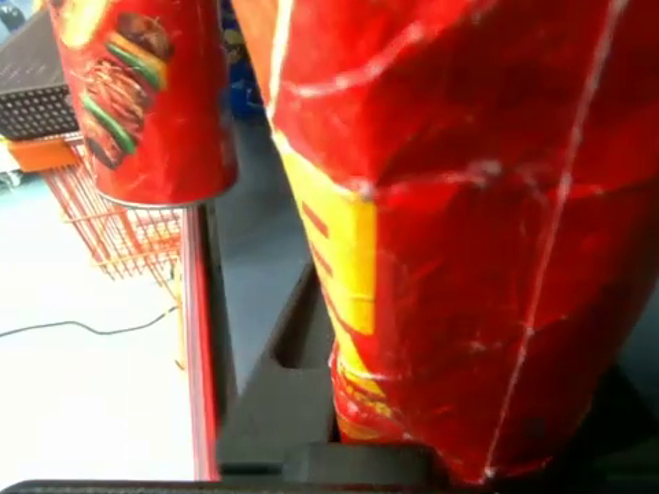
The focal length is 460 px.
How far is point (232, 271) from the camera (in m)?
0.23
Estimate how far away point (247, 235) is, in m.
0.25
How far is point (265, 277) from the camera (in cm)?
22.8
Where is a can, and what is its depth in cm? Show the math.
Position in the image: (139, 45)
Edges: (74, 108), (223, 89)
Size in pixels = sqrt((223 - 74)**2 + (108 - 89)**2) = 150 px
Physical size ~ 5.9 cm
Depth = focal length * physical size / size in pixels = 460 * 5.9 / 150 = 18.1 cm
